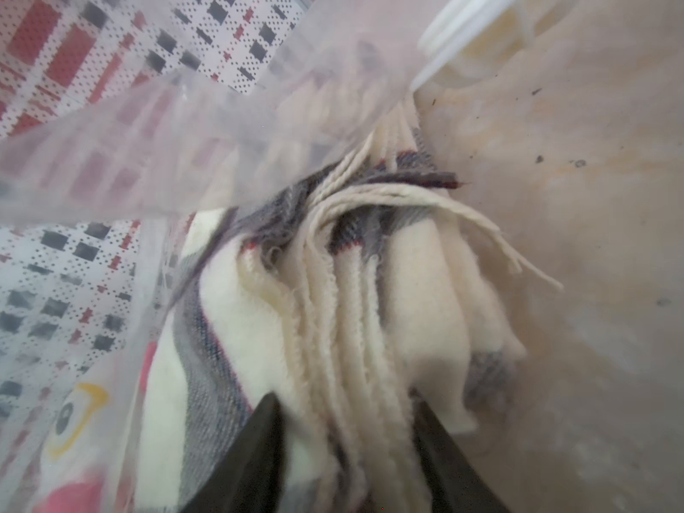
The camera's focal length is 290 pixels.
Camera-to-point (440, 331) range? No need to be exact.
The camera is 8 centimeters from point (440, 331).
Is it the case that point (320, 460) is closer to the camera than point (552, 285)? Return a boolean.
true
Give me the range from the camera to point (364, 222). No need to be exact.
Maybe 9 centimeters.
ok so point (590, 110) and point (620, 269), which one is further away from the camera in this shot
Point (590, 110) is deeper.
Give me the depth of point (16, 264). No need to be exact.
36 centimeters.
distance from point (364, 222) to point (590, 110)? No need to be exact.
roughly 10 centimeters
